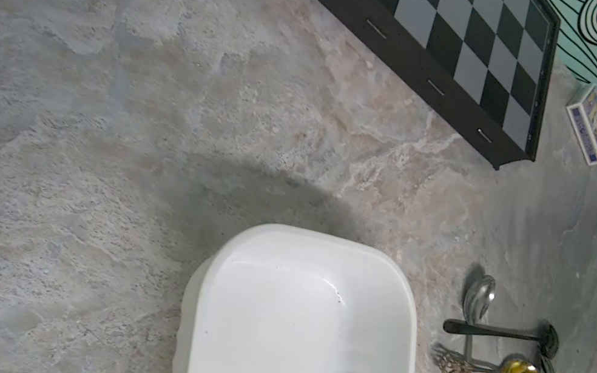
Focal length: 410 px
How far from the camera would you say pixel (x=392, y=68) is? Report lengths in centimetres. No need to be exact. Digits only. 40
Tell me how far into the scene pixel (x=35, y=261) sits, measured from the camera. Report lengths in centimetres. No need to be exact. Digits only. 22
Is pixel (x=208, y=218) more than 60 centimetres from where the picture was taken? No.
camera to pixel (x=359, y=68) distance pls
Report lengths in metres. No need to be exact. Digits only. 0.38
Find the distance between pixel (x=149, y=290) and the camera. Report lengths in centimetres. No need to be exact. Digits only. 25
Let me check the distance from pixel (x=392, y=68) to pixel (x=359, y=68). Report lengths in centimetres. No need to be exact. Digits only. 4
